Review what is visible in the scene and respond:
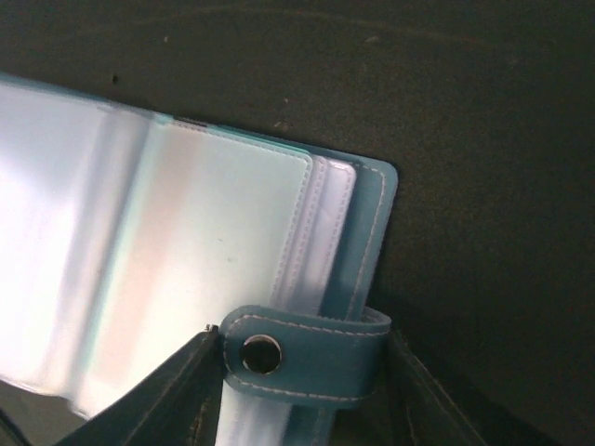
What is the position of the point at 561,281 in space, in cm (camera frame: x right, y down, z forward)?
(7.0, 1.5, 9.3)

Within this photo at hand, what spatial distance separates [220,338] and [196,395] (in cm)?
1.8

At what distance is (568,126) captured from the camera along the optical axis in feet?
0.312

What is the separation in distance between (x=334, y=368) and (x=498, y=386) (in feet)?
0.155

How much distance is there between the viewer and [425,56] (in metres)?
0.105

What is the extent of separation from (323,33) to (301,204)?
0.056 meters

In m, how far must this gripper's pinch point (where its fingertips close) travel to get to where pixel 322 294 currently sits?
0.016

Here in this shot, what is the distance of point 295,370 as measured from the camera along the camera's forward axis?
0.083m

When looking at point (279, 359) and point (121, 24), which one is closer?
point (279, 359)

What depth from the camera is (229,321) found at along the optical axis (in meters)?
0.084

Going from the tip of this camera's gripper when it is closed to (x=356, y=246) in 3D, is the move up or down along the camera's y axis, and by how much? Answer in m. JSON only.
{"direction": "up", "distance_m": 0.027}

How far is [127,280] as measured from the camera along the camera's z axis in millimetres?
114

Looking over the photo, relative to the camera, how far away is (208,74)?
12.2 centimetres

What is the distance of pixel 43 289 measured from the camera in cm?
12.1

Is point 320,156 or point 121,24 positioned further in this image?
point 121,24

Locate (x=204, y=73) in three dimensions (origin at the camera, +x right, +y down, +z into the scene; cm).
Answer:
(-3.0, -5.1, 12.3)

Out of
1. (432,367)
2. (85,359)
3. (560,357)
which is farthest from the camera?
(85,359)

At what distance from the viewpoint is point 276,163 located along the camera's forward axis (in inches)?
4.10

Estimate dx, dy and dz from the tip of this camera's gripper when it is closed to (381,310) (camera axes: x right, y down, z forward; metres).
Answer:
(0.022, -0.009, 0.008)

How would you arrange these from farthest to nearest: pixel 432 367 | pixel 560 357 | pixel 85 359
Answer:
pixel 85 359, pixel 560 357, pixel 432 367

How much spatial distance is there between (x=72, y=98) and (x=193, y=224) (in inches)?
2.48

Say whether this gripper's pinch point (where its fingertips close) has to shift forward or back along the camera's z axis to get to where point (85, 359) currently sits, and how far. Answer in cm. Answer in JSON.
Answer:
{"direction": "forward", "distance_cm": 2.1}

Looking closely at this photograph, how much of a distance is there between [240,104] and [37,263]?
0.087 m

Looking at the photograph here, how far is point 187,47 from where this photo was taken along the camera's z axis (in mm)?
125

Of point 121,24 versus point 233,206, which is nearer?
point 233,206

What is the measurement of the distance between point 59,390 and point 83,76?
0.367 ft

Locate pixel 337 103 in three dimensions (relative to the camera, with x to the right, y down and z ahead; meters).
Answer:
(0.013, -0.037, 0.111)
